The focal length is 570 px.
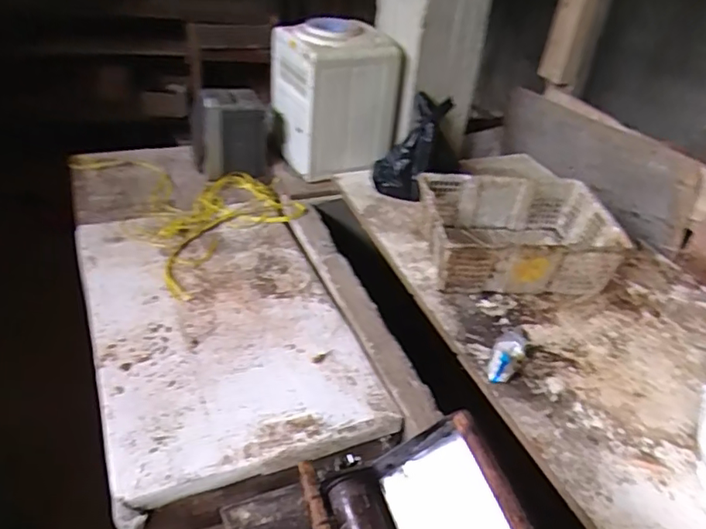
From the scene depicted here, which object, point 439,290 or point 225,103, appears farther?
point 225,103

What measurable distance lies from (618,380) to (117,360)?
106.7 cm

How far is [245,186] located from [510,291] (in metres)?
0.874

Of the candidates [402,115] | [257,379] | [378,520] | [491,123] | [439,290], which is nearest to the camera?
[378,520]

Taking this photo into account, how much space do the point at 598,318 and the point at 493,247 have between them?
0.319 meters

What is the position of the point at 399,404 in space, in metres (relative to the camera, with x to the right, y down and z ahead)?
(0.096, 0.285, 1.164)

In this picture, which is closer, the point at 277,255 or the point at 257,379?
the point at 257,379

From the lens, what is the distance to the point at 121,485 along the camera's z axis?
3.169 feet

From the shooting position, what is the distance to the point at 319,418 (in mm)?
1110

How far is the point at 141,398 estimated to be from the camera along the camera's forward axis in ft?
3.636

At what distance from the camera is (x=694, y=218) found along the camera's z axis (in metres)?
1.556

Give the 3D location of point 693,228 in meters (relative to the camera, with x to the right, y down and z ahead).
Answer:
(0.936, -0.099, 1.569)

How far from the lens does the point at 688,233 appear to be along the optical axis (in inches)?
62.34

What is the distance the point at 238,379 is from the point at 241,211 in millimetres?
672

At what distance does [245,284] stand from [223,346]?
225 mm

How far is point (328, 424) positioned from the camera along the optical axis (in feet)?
3.619

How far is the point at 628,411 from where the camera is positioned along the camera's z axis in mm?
1162

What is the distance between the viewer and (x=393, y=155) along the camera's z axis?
1735mm

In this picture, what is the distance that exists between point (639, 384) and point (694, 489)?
0.267 meters

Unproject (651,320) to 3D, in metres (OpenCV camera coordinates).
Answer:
(0.744, 0.140, 1.422)

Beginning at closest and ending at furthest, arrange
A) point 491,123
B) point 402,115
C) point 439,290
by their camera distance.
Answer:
point 439,290 → point 402,115 → point 491,123

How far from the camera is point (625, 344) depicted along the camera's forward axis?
1.325 m

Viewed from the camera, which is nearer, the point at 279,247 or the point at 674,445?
the point at 674,445
